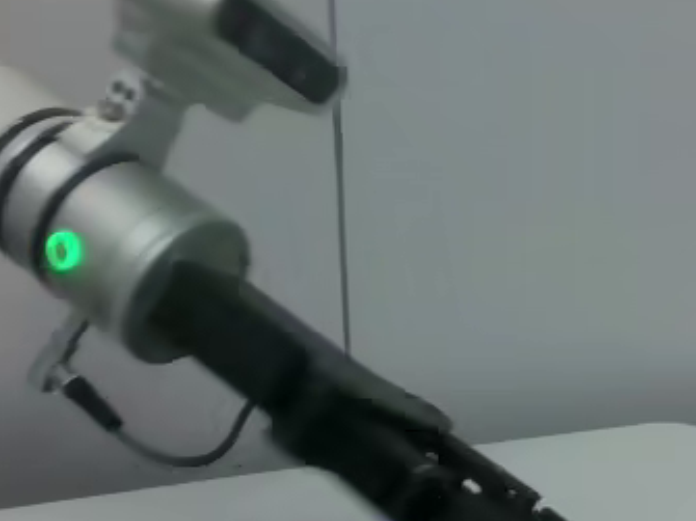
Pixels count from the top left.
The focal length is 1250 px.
> Please tell me the depth of the spot at column 23, row 374 as seen from the camera. [centimetres] Tell me briefly.
That's 80.0 centimeters.
> Please tell me the depth of the spot at column 603, row 15 as seen from the camera. [centimetres] Tell me briefly.
That's 79.0 centimeters.
> Please tell me the depth of the spot at column 348, row 55 as seen from the camera. [centimetres] Tell me briefly.
That's 77.5 centimeters.
> Please tell me the depth of the spot at column 204, row 223 as seen from the camera. [centimetres] Tell me briefly.
That's 46.6 centimeters.
> Please tell me the depth of the spot at column 578, row 306 as seen from the camera. [centimetres] Tell me briefly.
That's 84.3 centimeters.
> Please tell me the depth of the spot at column 431, row 380 as seen from the camera. [centimetres] Tell me briefly.
That's 84.2 centimeters.
